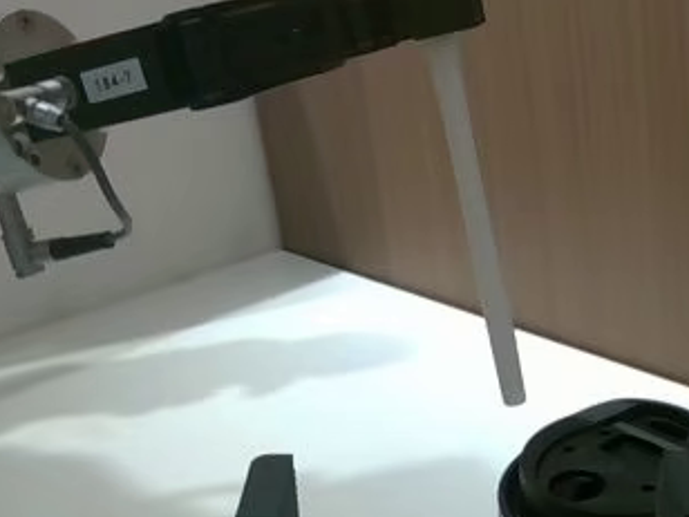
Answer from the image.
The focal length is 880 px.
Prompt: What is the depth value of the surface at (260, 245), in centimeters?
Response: 101.4

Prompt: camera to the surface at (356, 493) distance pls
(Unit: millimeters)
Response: 508

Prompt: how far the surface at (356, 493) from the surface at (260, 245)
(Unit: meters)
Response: 0.538

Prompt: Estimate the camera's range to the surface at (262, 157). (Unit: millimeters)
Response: 998

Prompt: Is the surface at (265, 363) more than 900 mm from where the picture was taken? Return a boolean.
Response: False

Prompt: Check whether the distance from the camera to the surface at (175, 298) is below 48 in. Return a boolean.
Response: True

